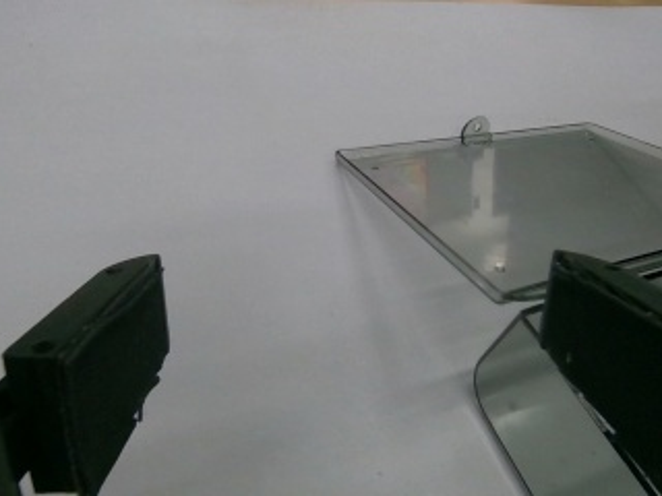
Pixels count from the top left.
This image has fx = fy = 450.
whats closer to the camera the lid seen at x=528, y=195 or the surface at x=263, y=366 -> the surface at x=263, y=366
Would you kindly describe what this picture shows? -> Two gripper fingers reach in from the left and right over a pale, plain surface, with a see-through, greyish plastic object that looks like an open case on the right.
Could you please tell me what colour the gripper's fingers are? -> Black, or very dark.
Distance, the surface at x=493, y=379 to the lid seen at x=528, y=195? -> 12.4cm
